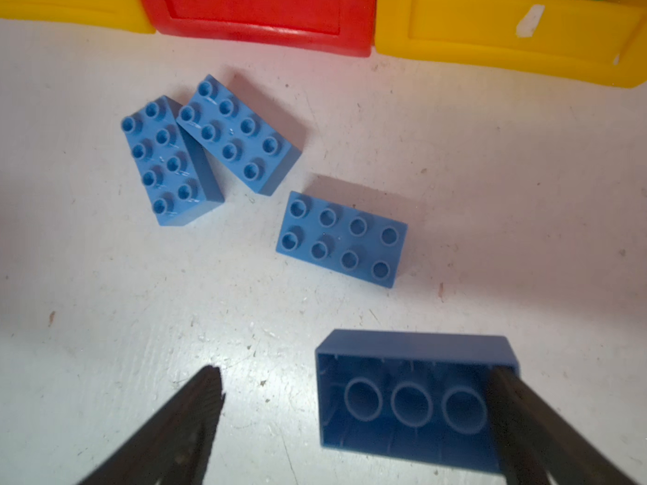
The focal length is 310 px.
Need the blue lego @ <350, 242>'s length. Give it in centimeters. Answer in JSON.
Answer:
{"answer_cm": 6}
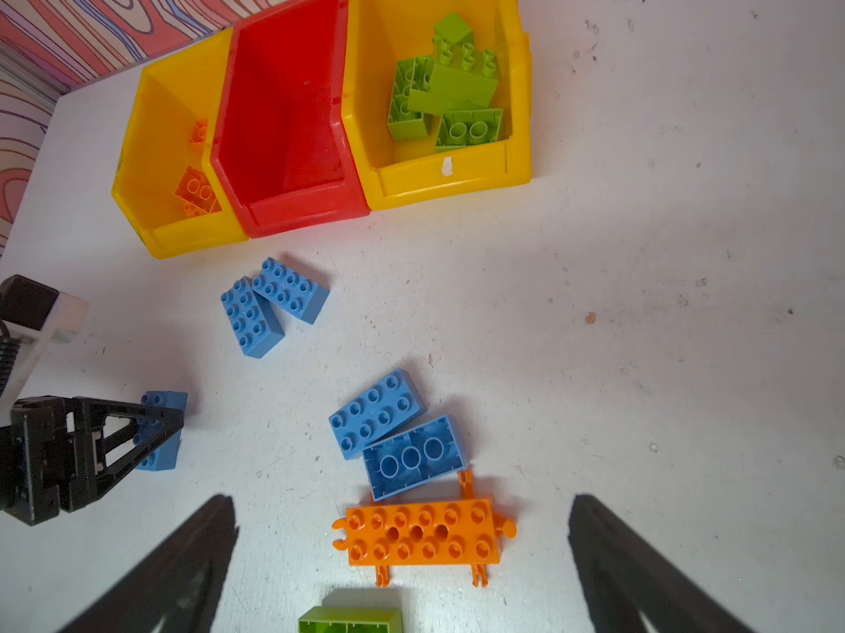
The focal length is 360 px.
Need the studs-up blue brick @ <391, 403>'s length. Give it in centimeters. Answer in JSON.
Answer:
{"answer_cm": 7}
